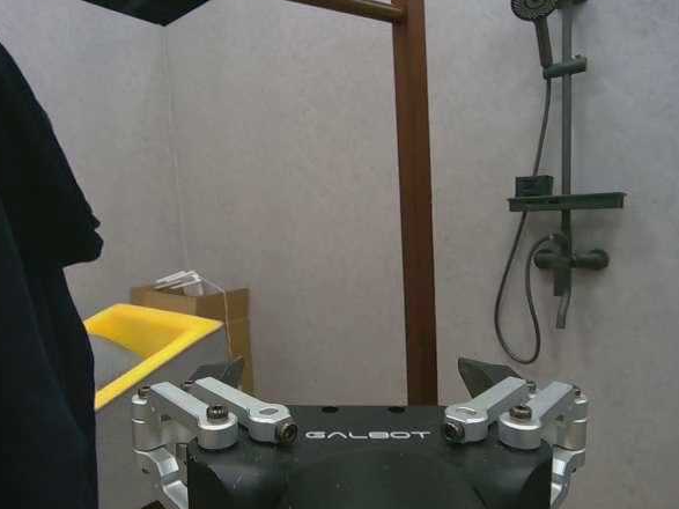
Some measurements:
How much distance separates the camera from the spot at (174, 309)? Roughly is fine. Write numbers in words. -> two hundred nineteen centimetres
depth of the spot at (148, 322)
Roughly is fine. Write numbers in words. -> one hundred eighty-six centimetres
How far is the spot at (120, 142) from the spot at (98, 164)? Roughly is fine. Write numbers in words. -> seventeen centimetres
